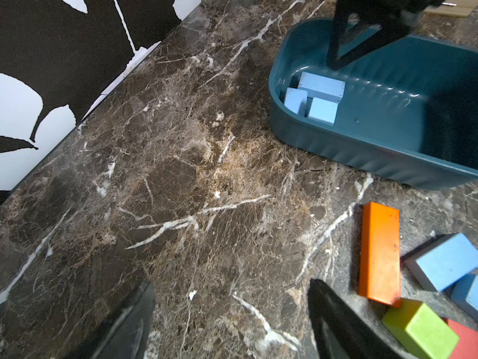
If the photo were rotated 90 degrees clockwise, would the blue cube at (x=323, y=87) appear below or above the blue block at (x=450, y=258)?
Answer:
Above.
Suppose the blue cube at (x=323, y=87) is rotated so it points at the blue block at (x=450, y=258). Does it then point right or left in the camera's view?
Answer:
Right.
